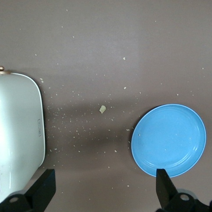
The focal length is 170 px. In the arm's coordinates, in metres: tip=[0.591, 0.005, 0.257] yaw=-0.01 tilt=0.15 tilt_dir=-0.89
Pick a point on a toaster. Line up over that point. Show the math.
Toaster: pixel (10, 128)
Spot straight below the gripper: (102, 111)
Error right in the image ≈ -0.140 m
Error up in the image ≈ 0.016 m (measured parallel to the ground, though from here the point appears below the landing spot)
Image right, in the arm's axes = (cos(yaw), sin(yaw)) = (cos(-0.01), sin(-0.01)) = (1.000, -0.010)
Image up, in the arm's axes = (-sin(yaw), cos(yaw)) = (0.010, 1.000)
Move = error right · image right + error up · image up = -0.140 · (1.000, -0.010) + 0.016 · (0.010, 1.000) = (-0.140, 0.017) m
New position = tip + move = (0.591, 0.005) + (-0.140, 0.017) = (0.451, 0.022) m
Length of the move = √((-0.140)² + 0.017²) = 0.141 m
Lined up before the move (within 0.02 m)? 0.141 ≥ 0.02, so no
